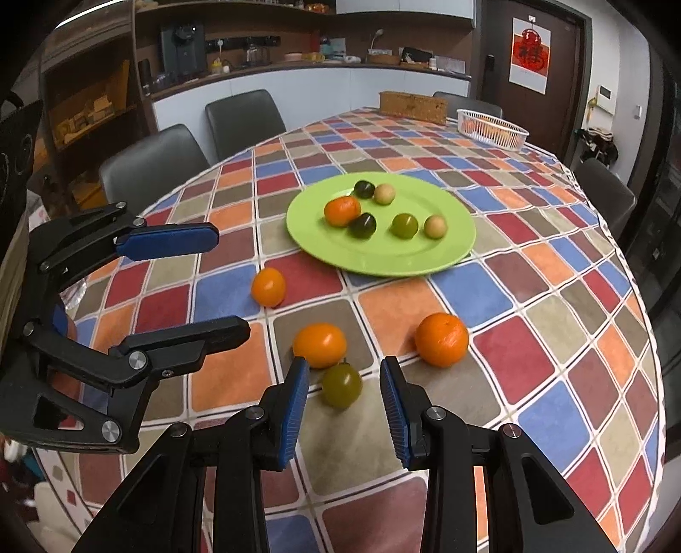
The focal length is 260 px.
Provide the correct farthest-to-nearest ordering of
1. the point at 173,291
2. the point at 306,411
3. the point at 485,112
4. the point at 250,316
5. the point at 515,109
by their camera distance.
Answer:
the point at 515,109, the point at 485,112, the point at 173,291, the point at 250,316, the point at 306,411

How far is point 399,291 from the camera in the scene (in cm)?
23.3

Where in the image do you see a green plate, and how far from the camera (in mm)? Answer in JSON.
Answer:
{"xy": [451, 251], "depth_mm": 244}

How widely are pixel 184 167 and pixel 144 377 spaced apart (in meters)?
0.904

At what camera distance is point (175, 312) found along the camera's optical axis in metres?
0.221

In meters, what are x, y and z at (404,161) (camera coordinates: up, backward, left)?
(0.255, -0.453, -0.116)

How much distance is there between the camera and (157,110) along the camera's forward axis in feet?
1.949

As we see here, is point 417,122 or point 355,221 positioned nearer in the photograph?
point 355,221

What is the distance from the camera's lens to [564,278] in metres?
0.244

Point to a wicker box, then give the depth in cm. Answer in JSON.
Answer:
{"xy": [413, 106], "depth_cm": 75.3}

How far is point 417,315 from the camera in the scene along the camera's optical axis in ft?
0.707

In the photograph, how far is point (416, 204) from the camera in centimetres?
32.6

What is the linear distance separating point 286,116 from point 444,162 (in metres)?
1.140

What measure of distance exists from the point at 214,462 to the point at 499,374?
19.8cm

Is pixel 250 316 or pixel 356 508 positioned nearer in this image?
pixel 356 508

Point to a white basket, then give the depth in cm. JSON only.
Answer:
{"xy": [494, 129], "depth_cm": 59.2}

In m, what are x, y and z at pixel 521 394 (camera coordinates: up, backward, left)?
(-0.080, -0.161, -0.139)

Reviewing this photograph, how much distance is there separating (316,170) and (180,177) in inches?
23.28

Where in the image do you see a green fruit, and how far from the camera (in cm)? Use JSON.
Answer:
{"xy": [341, 385], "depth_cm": 15.4}

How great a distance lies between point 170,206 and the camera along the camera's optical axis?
379 mm

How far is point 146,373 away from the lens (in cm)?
7.0
